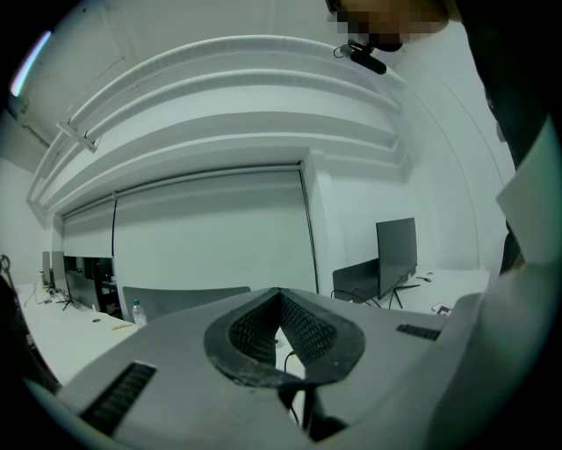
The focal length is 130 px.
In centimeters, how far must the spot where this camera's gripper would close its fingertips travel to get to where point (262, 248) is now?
78.1

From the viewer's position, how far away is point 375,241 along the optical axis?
0.79 meters

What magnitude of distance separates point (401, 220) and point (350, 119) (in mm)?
825

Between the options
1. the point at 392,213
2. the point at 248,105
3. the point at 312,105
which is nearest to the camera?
the point at 248,105

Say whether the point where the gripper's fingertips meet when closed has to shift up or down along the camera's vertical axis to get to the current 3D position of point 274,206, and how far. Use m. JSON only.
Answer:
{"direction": "up", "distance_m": 0.177}

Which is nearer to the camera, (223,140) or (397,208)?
(223,140)

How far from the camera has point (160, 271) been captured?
73.3 cm

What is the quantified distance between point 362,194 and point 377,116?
88.5 cm

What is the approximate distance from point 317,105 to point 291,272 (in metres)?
1.22

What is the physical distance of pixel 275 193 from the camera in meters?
0.94

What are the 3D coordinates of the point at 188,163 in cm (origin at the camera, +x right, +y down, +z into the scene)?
(-62.5, -41.1, 76.0)

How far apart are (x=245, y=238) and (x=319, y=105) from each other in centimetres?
112.1

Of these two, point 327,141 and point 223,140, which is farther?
point 327,141

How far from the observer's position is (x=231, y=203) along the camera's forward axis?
2.919ft

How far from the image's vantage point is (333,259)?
0.71m

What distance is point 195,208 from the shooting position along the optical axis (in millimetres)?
847

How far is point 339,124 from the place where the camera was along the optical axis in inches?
32.04

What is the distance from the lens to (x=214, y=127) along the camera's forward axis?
0.73 meters

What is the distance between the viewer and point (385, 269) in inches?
19.89

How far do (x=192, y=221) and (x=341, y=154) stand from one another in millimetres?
1176

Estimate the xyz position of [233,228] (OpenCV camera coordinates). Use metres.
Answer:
(-0.312, 0.037, 0.864)

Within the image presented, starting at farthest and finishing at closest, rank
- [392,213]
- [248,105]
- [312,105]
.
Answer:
1. [392,213]
2. [312,105]
3. [248,105]

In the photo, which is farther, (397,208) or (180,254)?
(397,208)

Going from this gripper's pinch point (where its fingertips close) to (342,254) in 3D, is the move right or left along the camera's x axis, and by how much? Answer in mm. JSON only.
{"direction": "right", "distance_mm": 364}

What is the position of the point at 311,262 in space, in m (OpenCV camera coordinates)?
(0.227, 0.277, 0.905)

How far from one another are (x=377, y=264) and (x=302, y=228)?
0.54m

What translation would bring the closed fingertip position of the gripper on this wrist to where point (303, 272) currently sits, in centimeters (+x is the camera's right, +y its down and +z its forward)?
(16.0, 29.3, 77.4)
